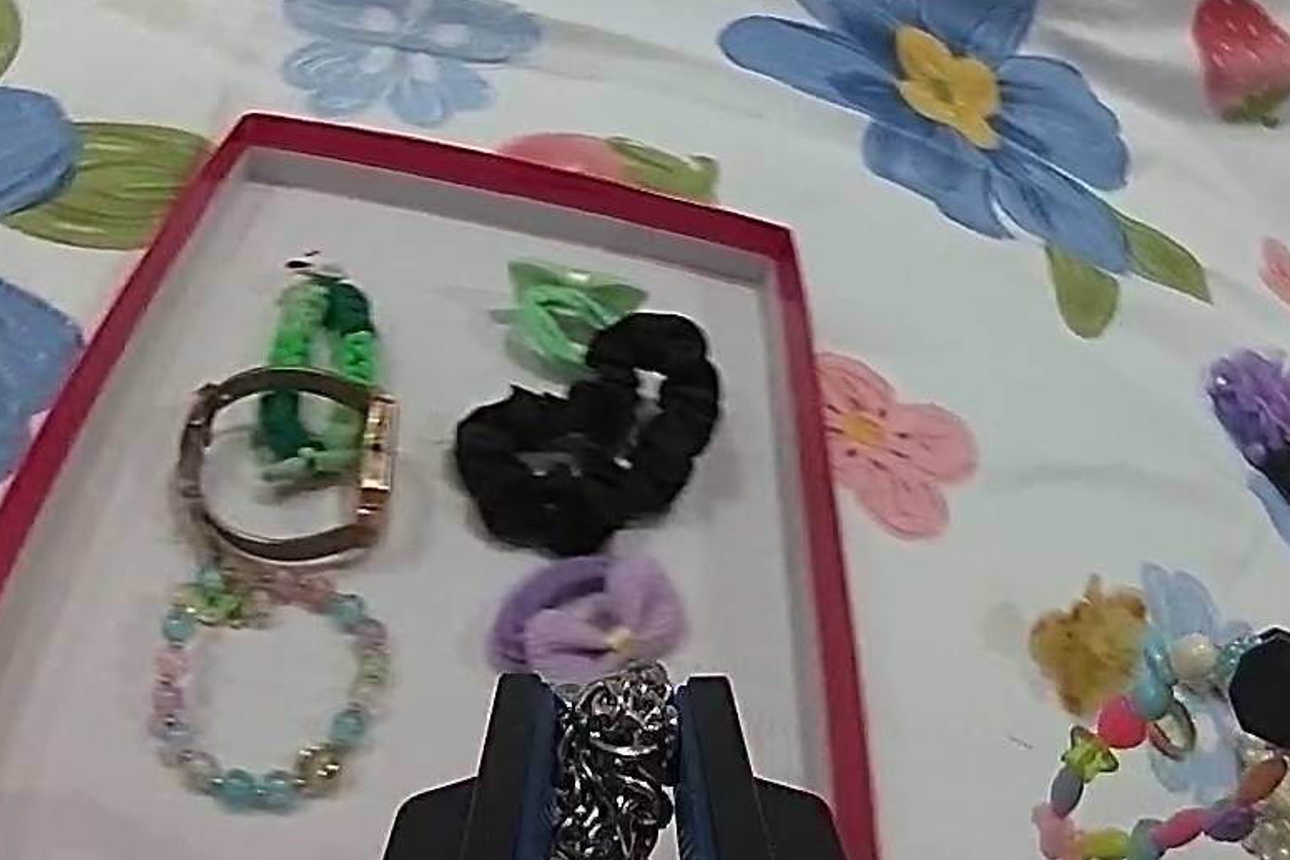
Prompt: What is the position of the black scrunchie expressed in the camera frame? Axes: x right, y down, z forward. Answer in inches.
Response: [-0.2, -0.1, 11.7]

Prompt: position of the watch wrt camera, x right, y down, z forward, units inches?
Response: [-3.4, 0.4, 10.8]

